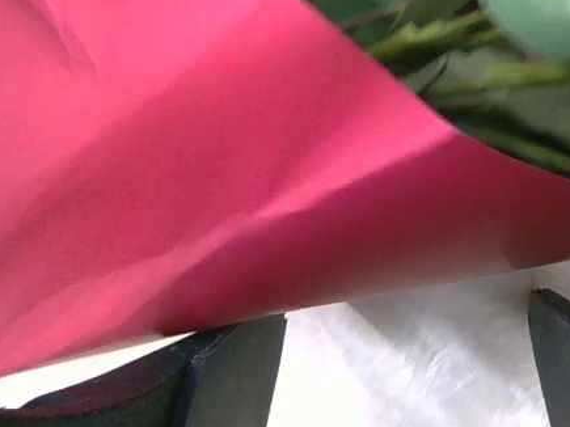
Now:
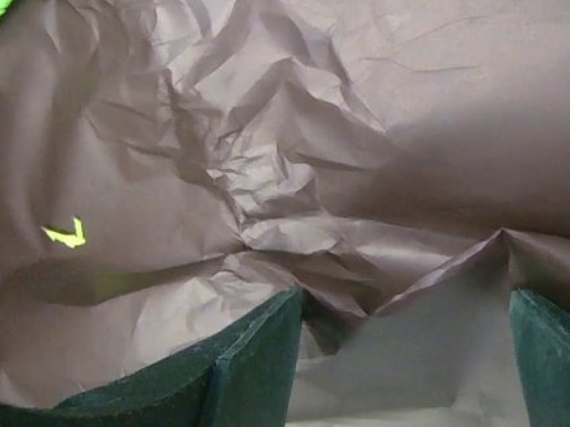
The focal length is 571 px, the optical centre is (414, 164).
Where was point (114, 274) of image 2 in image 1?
out of view
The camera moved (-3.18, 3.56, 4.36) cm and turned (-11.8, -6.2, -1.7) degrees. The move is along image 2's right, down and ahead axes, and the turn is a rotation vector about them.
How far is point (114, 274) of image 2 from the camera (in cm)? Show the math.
In image 1: out of view, so can't triangulate
Depth by eye ≈ 20.6 cm
